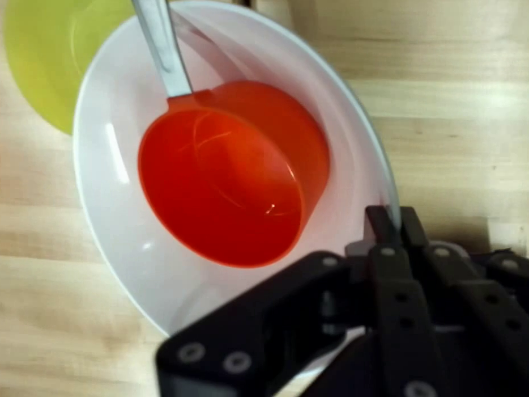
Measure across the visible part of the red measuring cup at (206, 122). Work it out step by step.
Actual size ≈ 7.4 cm
Edge pixels: (146, 196), (242, 80)
Size in pixels = √((242 - 146)² + (196 - 80)²) = 151 px
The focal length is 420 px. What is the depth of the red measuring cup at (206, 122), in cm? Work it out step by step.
Distance from the camera = focal length × actual size / size in pixels = 420 × 7.4 / 151 = 20.6 cm
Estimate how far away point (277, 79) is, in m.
0.19
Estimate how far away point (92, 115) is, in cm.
19.6
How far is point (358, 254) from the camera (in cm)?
14.2
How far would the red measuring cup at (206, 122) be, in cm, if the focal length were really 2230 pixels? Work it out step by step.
Distance from the camera = focal length × actual size / size in pixels = 2230 × 7.4 / 151 = 109.3 cm
